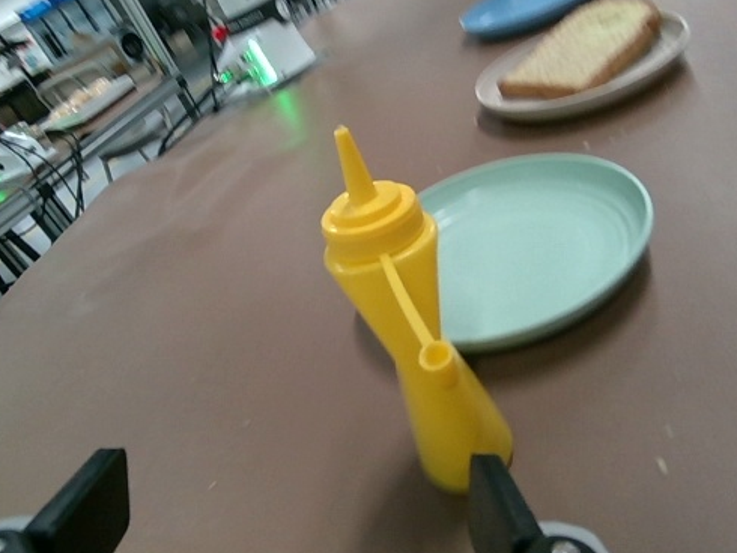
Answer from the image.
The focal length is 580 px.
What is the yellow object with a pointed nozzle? It is a plastic squeeze bottle, like those used for mustard.
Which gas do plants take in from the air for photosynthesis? Carbon dioxide
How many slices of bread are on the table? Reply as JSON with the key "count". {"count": 1}
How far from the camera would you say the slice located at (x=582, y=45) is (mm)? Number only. 580
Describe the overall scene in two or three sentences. A robot's gripper is over a brown tabletop that holds a yellow squeeze bottle and several pieces of tableware, one of them carrying bread. In the blurry background there are cables, metal frames and a device with a glowing green light.
